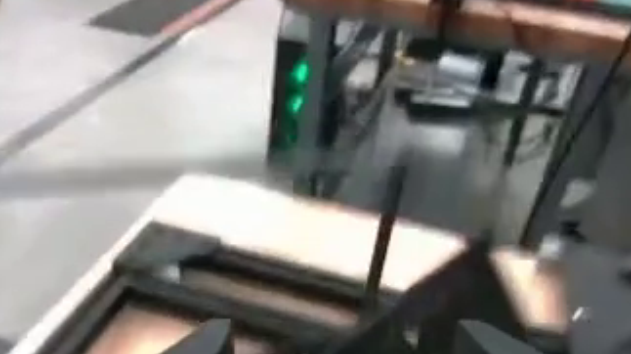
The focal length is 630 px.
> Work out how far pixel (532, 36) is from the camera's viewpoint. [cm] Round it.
124 cm
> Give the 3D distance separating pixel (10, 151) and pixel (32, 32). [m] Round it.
1.20 m
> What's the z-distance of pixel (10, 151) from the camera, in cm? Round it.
223 cm
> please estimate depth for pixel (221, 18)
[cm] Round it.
366 cm
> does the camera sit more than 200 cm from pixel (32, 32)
yes
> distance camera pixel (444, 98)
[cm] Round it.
221 cm
